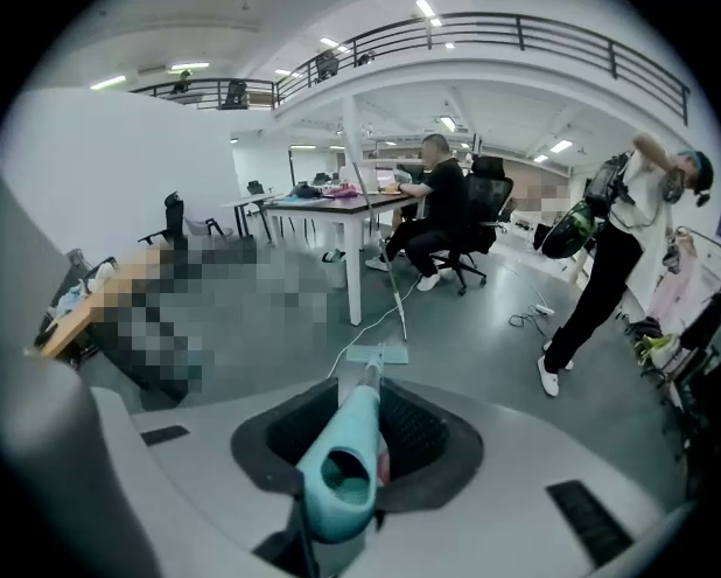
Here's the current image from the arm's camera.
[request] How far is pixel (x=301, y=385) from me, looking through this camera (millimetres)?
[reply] about 767 millimetres
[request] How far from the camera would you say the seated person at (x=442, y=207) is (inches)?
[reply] about 43.2 inches
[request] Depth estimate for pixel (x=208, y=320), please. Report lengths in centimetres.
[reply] about 113.3 centimetres
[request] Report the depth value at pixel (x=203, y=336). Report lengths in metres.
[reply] about 1.001 metres
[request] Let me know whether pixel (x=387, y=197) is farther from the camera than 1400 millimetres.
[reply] no
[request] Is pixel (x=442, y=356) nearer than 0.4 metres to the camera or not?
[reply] no
